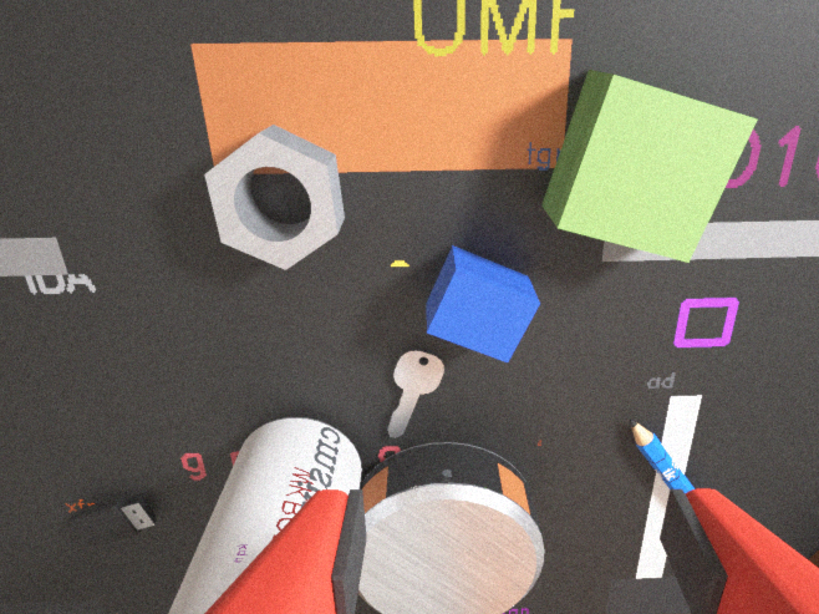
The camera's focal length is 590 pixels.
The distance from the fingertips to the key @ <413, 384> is 13.8cm.
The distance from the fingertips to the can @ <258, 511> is 12.1cm.
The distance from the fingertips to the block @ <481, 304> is 10.5cm.
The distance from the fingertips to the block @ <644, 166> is 12.2cm.
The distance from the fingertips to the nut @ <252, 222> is 14.0cm.
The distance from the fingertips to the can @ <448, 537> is 14.2cm.
